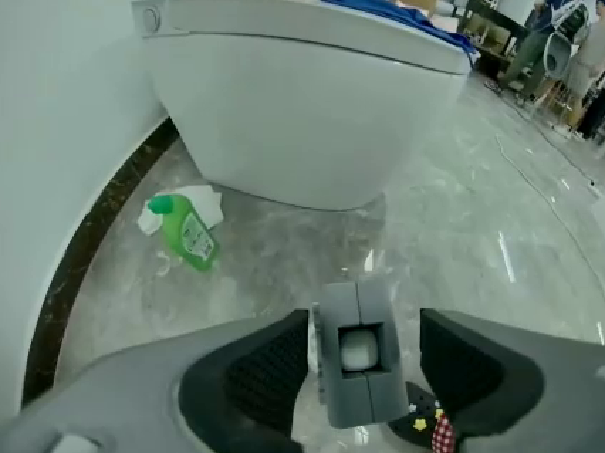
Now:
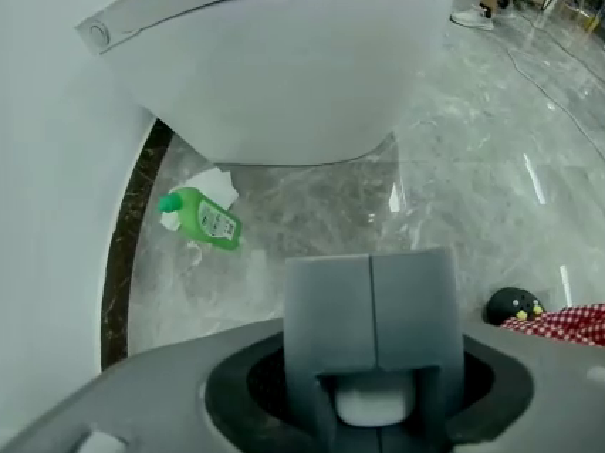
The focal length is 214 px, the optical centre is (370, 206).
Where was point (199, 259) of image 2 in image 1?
[165, 271]
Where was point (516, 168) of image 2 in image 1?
[492, 243]
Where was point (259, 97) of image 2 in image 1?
[275, 131]
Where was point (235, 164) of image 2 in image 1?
[227, 187]
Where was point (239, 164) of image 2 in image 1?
[231, 188]
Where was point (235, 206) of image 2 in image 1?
[217, 228]
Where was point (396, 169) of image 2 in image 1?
[382, 227]
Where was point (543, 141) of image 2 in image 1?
[519, 220]
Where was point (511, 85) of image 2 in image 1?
[495, 168]
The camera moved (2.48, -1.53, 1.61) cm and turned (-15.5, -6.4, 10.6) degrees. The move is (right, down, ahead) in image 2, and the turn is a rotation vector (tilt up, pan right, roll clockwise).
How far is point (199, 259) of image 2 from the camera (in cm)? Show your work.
In image 1: (165, 271)
Lens distortion: too large to triangulate
Depth by eye: about 46.5 cm
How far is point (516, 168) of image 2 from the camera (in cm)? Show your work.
In image 1: (492, 243)
Lens distortion: too large to triangulate
Depth by eye: about 61.6 cm
